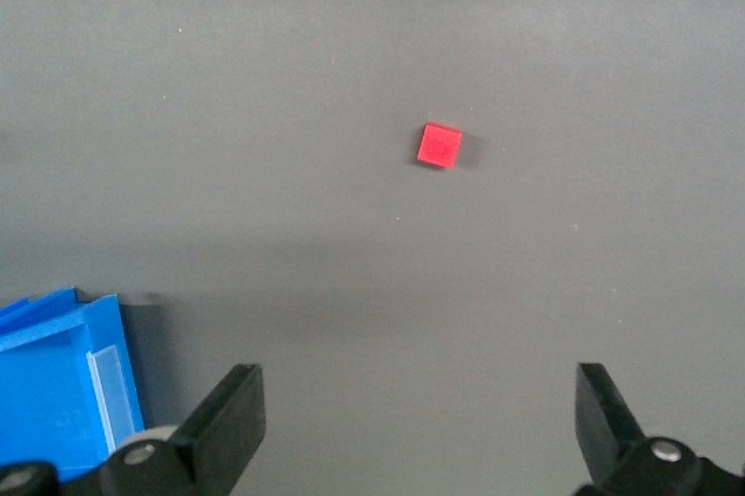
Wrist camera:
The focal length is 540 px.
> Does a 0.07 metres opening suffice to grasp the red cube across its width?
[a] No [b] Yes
[b]
